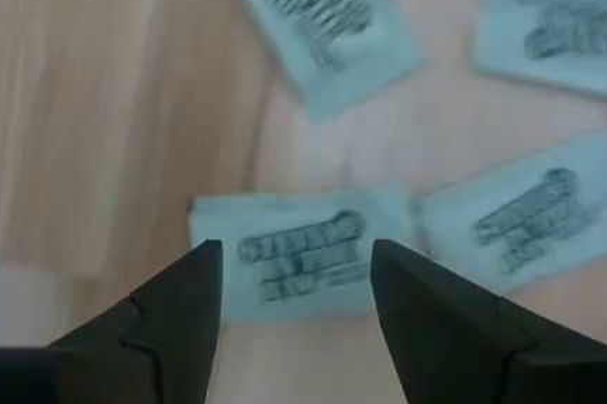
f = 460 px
What's the approach-axis offset to the pale green packet @ (320, 2) from the fingertips? In centimetres, please. Tell me briefly.
Answer:
3.7 cm or so.
What's the planar correction from the current tool axis to the pale green packet @ (320, 2)? In centimetres, please. Reply in plain English.
Answer:
0.7 cm to the right and 5.7 cm up to line up with the pale green packet @ (320, 2).
